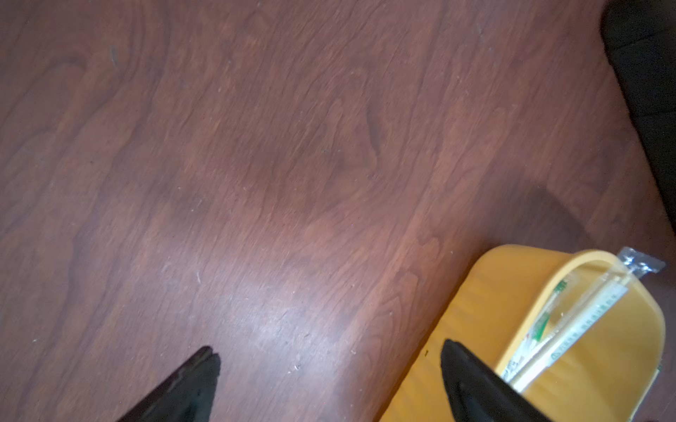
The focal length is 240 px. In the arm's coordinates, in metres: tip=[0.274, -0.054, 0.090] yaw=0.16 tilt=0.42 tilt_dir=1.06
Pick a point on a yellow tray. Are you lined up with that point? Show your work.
Yellow tray: at (595, 385)
Where the gripper would land: (305, 273)
Gap right in the picture ≈ 0.245 m
Gap up in the picture ≈ -0.107 m
Picture right, in the arm's axes = (cos(yaw), sin(yaw)) = (cos(0.16), sin(0.16)) = (0.987, 0.159)
Picture up, in the arm's axes = (-sin(yaw), cos(yaw)) = (-0.159, 0.987)
Move = gap right * picture right + gap up * picture up = 0.245 * (0.987, 0.159) + (-0.107) * (-0.159, 0.987) = (0.259, -0.067) m
Target = tip + move = (0.274, -0.054) + (0.259, -0.067) = (0.533, -0.121) m
Length of the move = sqrt(0.259^2 + (-0.067)^2) = 0.268 m
Lined up (within 0.02 m)? 0.268 >= 0.02, so no
